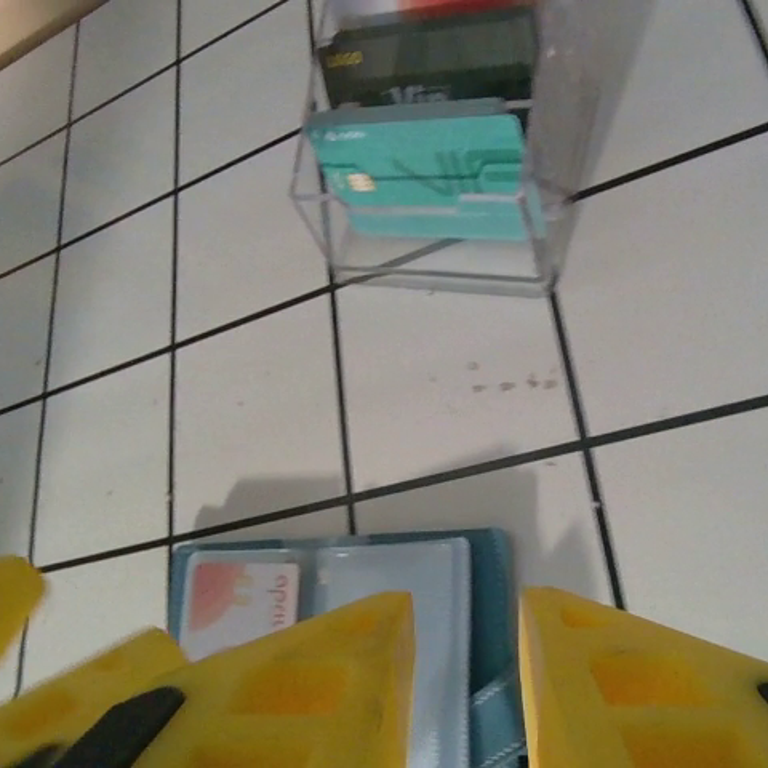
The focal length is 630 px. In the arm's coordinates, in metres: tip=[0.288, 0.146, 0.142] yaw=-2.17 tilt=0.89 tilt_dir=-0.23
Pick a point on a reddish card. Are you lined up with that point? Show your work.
Reddish card: at (236, 605)
Where the gripper would land if lowered straight down: (629, 617)
Offset right in the image ≈ -0.155 m
Offset up in the image ≈ 0.007 m
Image right, in the arm's axes = (cos(yaw), sin(yaw)) = (cos(-2.17), sin(-2.17)) = (-0.564, -0.826)
Image up, in the arm's axes = (-sin(yaw), cos(yaw)) = (0.826, -0.564)
Move = offset right * image right + offset up * image up = -0.155 * (-0.564, -0.826) + 0.007 * (0.826, -0.564) = (0.093, 0.124) m
Target = tip + move = (0.288, 0.146) + (0.093, 0.124) = (0.381, 0.270) m
Length of the move = sqrt(0.093^2 + 0.124^2) = 0.155 m
Lined up (within 0.02 m)? 0.155 >= 0.02, so no
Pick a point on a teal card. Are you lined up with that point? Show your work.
Teal card: at (421, 199)
Where the gripper would land if lowered straight down: (629, 617)
Offset right in the image ≈ -0.060 m
Offset up in the image ≈ 0.162 m
Image right, in the arm's axes = (cos(yaw), sin(yaw)) = (cos(-2.17), sin(-2.17)) = (-0.564, -0.826)
Image up, in the arm's axes = (-sin(yaw), cos(yaw)) = (0.826, -0.564)
Move = offset right * image right + offset up * image up = -0.060 * (-0.564, -0.826) + 0.162 * (0.826, -0.564) = (0.168, -0.042) m
Target = tip + move = (0.288, 0.146) + (0.168, -0.042) = (0.456, 0.104) m
Length of the move = sqrt(0.168^2 + (-0.042)^2) = 0.173 m
Lined up (within 0.02 m)? 0.173 >= 0.02, so no
